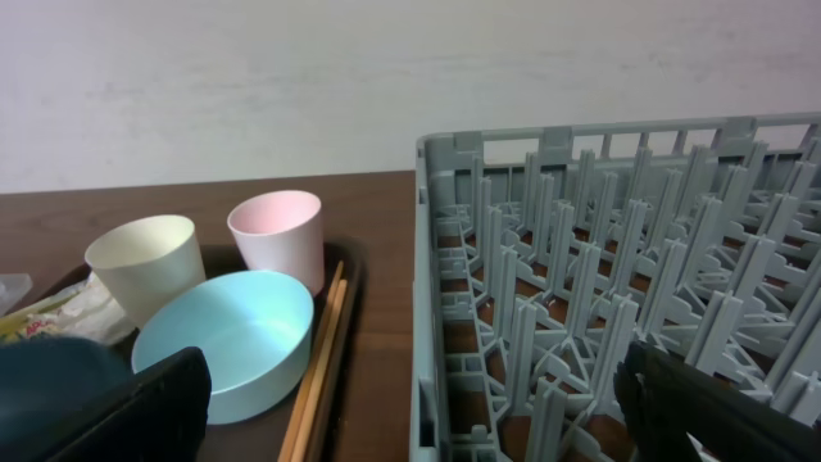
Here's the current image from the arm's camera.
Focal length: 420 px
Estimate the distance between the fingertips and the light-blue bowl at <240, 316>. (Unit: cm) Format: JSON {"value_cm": 27.7}
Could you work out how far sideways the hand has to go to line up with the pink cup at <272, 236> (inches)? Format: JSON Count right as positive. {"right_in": -4.1}
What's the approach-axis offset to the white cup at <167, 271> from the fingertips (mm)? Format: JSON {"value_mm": 194}
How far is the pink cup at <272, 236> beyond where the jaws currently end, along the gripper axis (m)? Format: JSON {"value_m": 0.213}
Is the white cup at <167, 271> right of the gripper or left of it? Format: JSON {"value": "left"}
